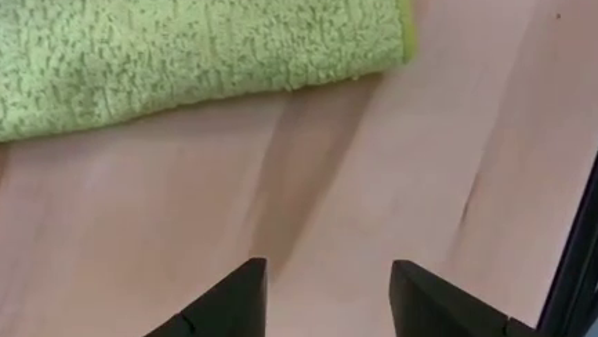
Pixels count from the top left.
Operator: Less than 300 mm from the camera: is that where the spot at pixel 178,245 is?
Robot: Yes.
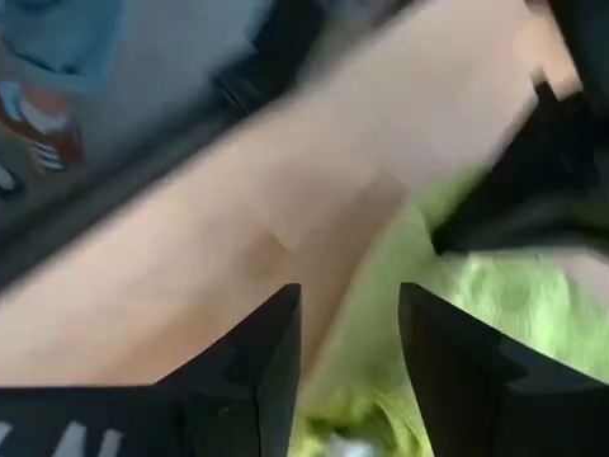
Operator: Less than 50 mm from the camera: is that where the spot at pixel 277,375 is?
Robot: No.
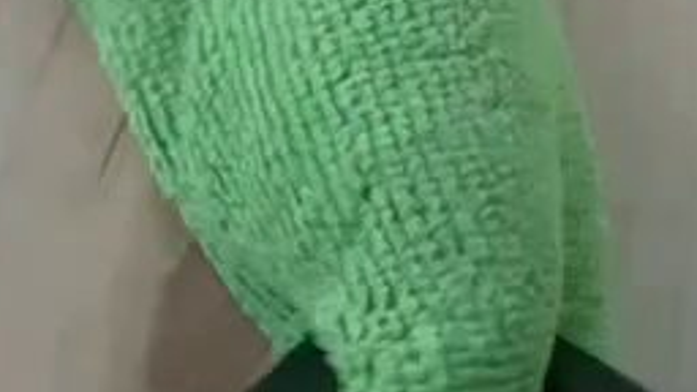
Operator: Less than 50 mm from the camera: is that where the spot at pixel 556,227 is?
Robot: No.
